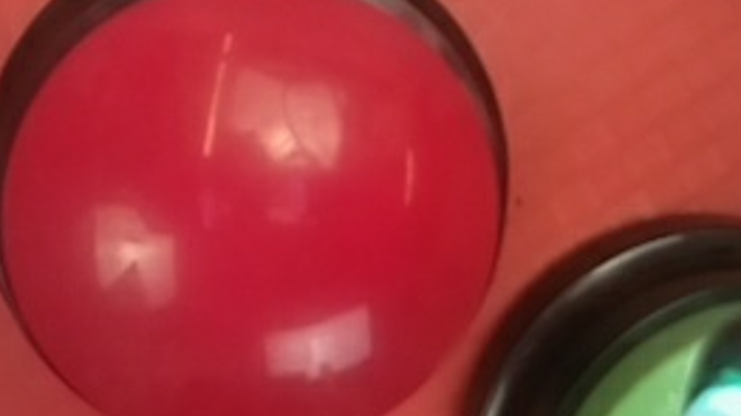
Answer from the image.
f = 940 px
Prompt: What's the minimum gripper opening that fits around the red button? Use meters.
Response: 0.069 m

